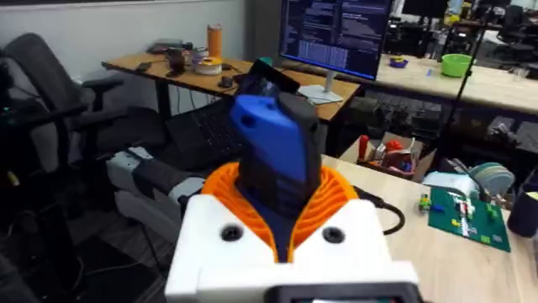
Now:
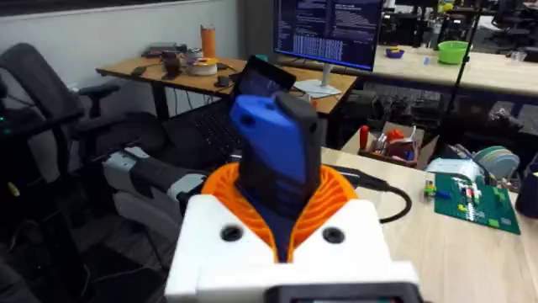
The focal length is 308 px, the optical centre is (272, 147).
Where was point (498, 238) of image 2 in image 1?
[488, 254]
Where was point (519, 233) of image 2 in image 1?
[509, 250]
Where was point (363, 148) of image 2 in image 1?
[361, 157]
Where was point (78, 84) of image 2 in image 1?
[82, 77]
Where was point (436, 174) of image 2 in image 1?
[432, 188]
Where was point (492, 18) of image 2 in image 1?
[497, 32]
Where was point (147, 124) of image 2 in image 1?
[149, 121]
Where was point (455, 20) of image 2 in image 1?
[460, 33]
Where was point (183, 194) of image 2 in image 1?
[184, 198]
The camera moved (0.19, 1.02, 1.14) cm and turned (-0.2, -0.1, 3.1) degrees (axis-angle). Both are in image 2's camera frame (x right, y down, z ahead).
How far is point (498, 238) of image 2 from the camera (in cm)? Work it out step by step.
In image 1: (488, 254)
Lens distortion: small
Corrected for the turn = (488, 254) rotated by (0.2, 0.1, -3.1) degrees = (494, 241)
Parallax in x = 494 - 498 = -4 px, too small to triangulate
Depth ≈ 61.1 cm
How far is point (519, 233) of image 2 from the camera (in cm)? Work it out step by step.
In image 1: (509, 250)
Lens distortion: small
Corrected for the turn = (509, 250) rotated by (0.2, 0.1, -3.1) degrees = (515, 236)
Parallax in x = 515 - 519 = -4 px, too small to triangulate
Depth ≈ 62.4 cm
